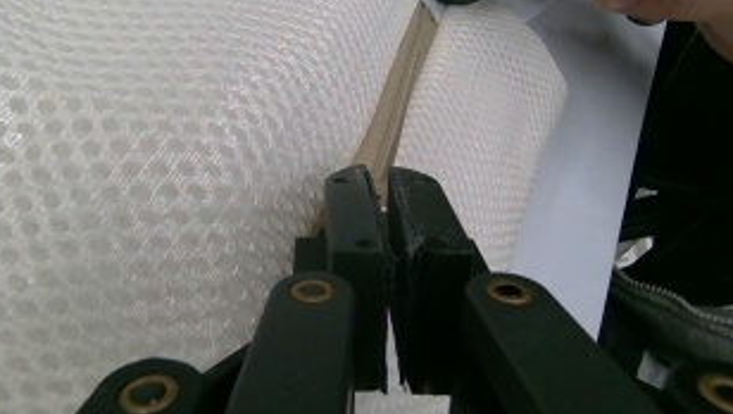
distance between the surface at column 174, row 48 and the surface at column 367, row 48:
6 centimeters.
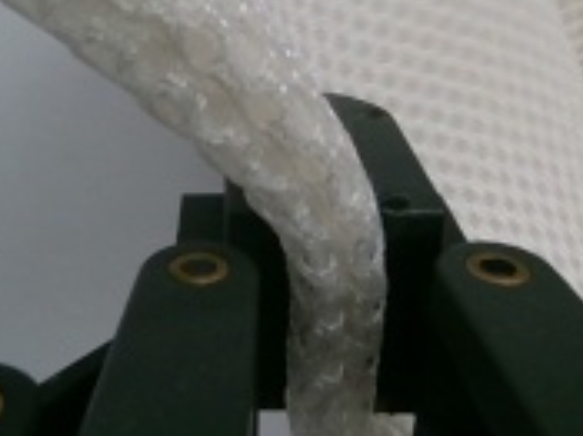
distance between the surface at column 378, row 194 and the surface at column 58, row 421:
4 centimeters.
